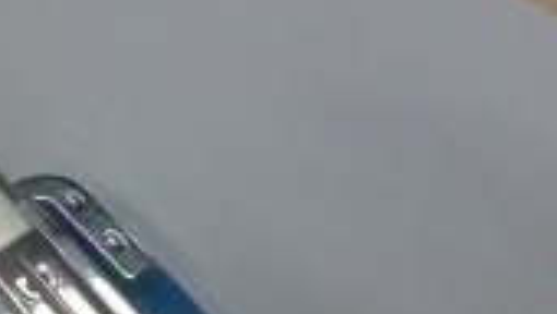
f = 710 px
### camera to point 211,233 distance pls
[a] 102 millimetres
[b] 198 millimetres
[b]

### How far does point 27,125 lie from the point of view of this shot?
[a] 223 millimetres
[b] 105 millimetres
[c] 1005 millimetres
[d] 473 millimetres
[a]

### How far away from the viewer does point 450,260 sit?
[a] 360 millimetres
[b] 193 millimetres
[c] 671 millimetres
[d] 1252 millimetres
[b]

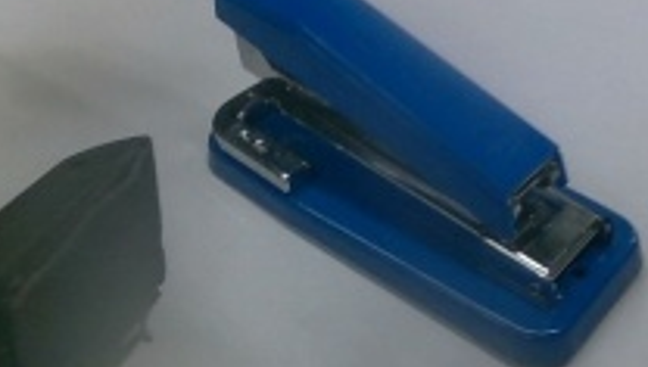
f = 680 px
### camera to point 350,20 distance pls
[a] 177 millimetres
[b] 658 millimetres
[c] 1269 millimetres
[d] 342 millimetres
[a]

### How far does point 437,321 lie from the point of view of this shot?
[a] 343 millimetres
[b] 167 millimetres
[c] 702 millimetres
[b]

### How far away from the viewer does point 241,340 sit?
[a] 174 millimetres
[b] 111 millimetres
[a]

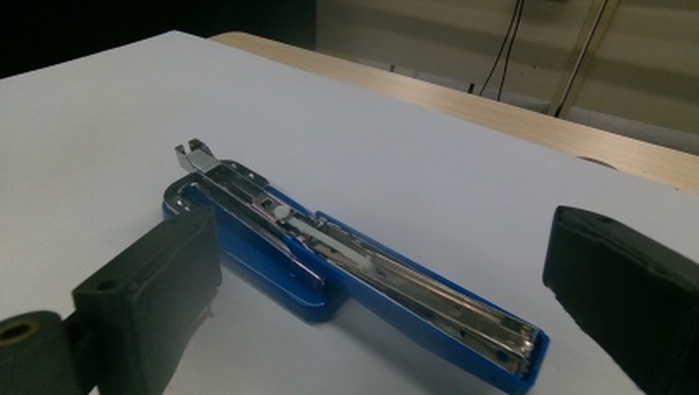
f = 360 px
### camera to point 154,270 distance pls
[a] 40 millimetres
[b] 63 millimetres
[b]

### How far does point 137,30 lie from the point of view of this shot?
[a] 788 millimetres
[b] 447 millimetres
[a]

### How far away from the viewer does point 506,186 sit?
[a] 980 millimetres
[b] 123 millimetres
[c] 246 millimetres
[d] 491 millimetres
[c]

